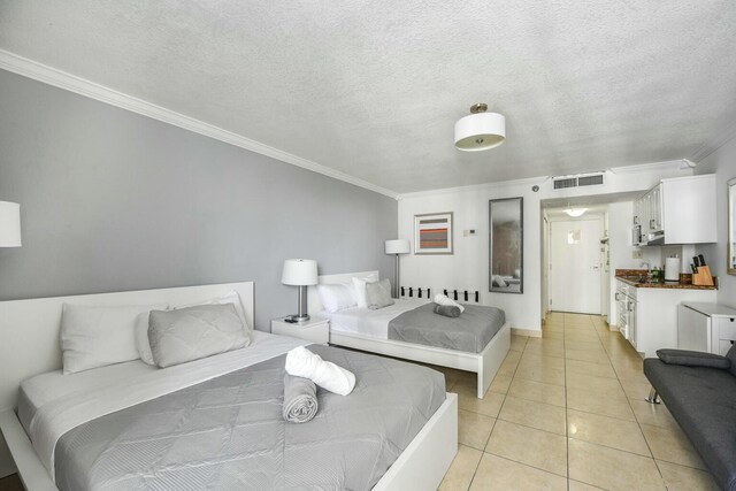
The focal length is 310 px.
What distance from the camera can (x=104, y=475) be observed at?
3.29ft

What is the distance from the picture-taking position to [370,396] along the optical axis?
1.55 meters

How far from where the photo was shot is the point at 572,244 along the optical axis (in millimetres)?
6680

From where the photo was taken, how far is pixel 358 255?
4.89m

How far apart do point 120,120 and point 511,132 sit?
131 inches

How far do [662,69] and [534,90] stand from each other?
28.6 inches

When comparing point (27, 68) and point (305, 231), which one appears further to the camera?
point (305, 231)

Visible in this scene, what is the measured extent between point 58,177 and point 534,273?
5.47m

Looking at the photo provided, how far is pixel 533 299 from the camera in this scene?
480cm

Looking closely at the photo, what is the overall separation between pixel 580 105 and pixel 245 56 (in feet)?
8.11

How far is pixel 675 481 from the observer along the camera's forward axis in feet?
5.97

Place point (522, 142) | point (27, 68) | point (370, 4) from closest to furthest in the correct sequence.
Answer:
point (370, 4) < point (27, 68) < point (522, 142)

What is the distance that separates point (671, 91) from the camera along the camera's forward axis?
7.22ft

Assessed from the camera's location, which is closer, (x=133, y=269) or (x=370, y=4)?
(x=370, y=4)

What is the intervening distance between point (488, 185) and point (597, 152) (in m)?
1.75

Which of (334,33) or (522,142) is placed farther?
(522,142)

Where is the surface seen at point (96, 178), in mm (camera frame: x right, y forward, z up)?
(-1935, 2172, 475)

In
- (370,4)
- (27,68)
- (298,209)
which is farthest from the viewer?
(298,209)

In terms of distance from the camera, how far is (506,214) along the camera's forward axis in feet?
16.3

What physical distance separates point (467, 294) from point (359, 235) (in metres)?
2.18

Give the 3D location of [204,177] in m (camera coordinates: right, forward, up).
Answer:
(-1.51, 2.81, 0.62)

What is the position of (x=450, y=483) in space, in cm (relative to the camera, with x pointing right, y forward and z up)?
(49, 182, -142)

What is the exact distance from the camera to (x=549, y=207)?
5438 millimetres
